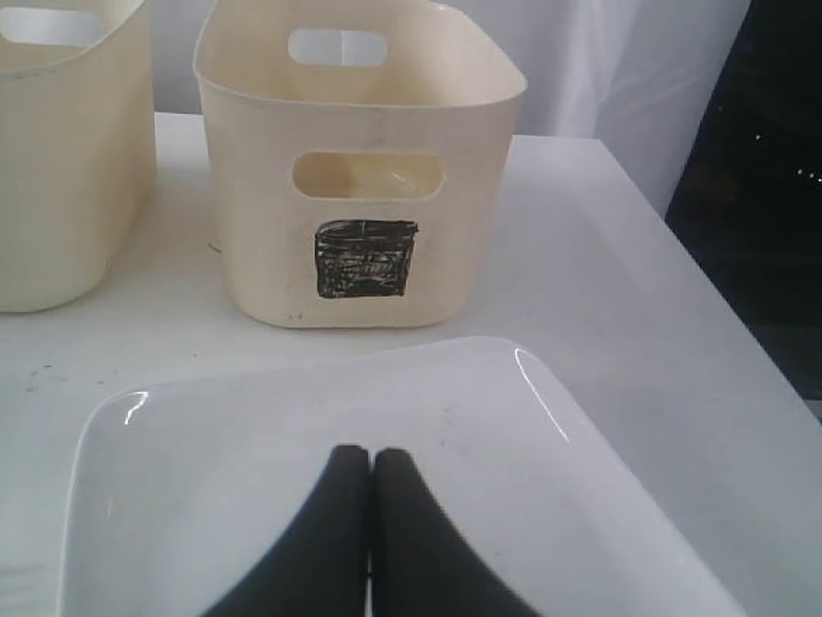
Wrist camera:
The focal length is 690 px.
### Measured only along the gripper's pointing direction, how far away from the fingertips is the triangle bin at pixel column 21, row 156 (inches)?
9.9 inches

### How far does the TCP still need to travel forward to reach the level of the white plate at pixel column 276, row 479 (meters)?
0.184 meters

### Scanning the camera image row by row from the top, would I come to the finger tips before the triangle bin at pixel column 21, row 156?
no

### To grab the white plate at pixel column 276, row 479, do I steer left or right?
left

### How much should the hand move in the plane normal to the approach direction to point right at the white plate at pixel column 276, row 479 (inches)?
1.7 inches to the left, then 4.9 inches down

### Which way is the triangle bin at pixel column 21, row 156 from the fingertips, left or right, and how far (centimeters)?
17.0 centimeters to the left

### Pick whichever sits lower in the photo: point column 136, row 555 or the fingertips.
point column 136, row 555

